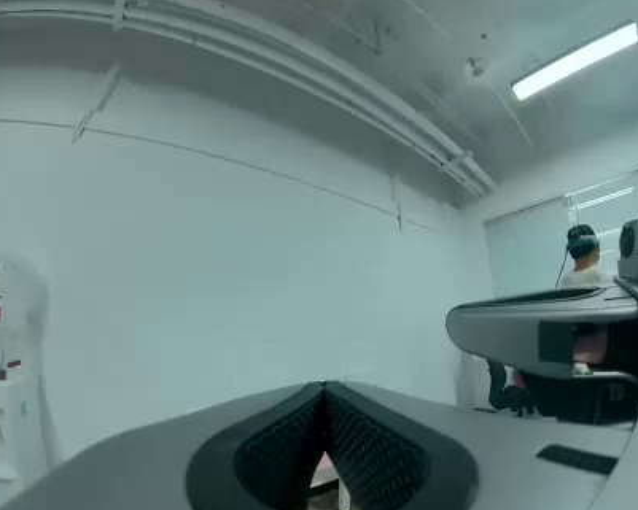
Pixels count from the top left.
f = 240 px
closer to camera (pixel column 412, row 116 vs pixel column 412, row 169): Pixel column 412, row 116
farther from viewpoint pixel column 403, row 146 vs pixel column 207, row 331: Pixel column 403, row 146
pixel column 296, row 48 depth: 4.0ft
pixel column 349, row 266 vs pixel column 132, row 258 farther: Pixel column 349, row 266
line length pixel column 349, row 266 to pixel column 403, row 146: 5.8ft
